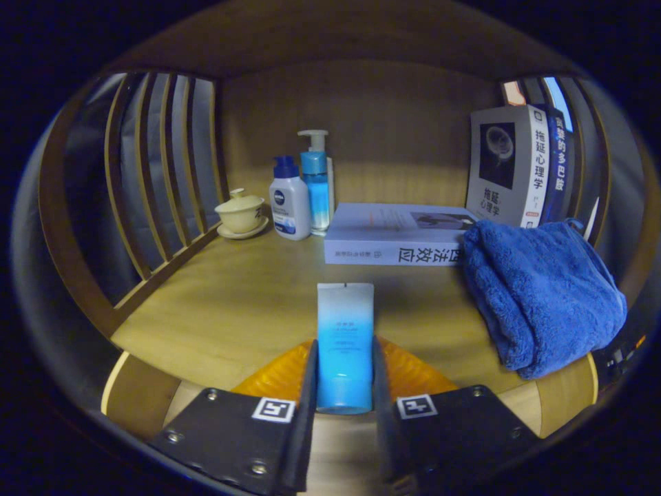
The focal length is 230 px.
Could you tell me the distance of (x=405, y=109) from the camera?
29.9cm

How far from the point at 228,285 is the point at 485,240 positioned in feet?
0.898

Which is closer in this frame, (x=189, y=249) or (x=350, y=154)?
(x=189, y=249)

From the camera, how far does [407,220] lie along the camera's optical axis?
1.010ft

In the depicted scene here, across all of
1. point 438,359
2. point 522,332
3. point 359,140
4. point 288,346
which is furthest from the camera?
point 359,140

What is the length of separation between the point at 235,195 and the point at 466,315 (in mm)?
365

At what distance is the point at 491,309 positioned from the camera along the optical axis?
13.9 cm

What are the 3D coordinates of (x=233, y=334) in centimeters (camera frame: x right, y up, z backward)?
(-8.5, -8.4, -16.8)

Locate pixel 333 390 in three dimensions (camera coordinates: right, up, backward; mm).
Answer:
(0, -80, -91)

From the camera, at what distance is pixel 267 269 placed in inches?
10.44

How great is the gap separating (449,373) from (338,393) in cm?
8.7

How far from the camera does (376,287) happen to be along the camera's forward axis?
0.719 ft

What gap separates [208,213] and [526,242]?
1.502ft

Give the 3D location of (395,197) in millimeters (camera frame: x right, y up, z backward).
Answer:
(115, 105, -383)

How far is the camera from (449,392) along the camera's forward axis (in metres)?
0.057

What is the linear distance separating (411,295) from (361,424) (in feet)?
0.472

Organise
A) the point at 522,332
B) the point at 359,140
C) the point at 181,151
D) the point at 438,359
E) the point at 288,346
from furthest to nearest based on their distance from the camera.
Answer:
1. the point at 359,140
2. the point at 181,151
3. the point at 288,346
4. the point at 438,359
5. the point at 522,332

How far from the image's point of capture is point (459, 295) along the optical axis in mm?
193

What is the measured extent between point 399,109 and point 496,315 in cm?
37.3

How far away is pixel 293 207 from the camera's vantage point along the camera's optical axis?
12.16 inches

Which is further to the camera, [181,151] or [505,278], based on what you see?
[181,151]

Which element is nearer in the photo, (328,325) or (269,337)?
(328,325)

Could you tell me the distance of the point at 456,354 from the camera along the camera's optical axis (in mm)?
131
